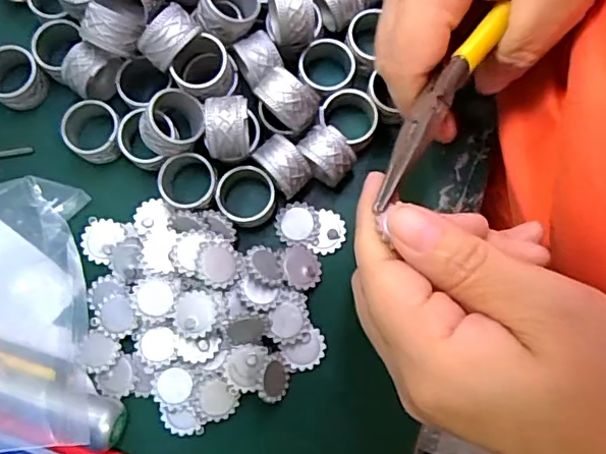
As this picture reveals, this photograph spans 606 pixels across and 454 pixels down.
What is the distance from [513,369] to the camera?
15.2cm

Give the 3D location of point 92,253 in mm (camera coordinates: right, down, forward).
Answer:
(-101, 13, 270)

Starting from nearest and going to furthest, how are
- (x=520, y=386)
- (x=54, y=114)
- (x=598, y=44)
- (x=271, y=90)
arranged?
1. (x=520, y=386)
2. (x=598, y=44)
3. (x=271, y=90)
4. (x=54, y=114)

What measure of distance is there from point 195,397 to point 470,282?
14.7 cm

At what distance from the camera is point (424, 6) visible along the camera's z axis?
0.199m

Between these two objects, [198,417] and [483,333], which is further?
[198,417]

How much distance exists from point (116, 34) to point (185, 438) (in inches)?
7.33

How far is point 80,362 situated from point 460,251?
0.185m

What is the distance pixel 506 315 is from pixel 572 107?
0.086 m

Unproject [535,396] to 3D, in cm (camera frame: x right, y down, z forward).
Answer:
(6.1, 4.5, 15.1)

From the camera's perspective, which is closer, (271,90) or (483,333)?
(483,333)

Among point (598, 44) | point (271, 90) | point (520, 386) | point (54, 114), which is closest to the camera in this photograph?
point (520, 386)

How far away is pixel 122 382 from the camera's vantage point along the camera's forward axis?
0.260 metres

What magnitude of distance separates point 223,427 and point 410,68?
0.175 metres

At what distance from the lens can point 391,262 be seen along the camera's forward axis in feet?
0.589

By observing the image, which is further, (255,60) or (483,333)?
(255,60)

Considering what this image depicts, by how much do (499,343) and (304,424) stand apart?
0.128m

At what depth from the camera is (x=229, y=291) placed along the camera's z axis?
258 millimetres

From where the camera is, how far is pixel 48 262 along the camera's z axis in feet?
0.887

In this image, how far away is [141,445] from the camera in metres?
0.258

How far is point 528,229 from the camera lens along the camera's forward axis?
20.5 cm

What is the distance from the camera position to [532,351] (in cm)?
15.3

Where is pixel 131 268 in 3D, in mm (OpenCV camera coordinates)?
(-81, 20, 267)
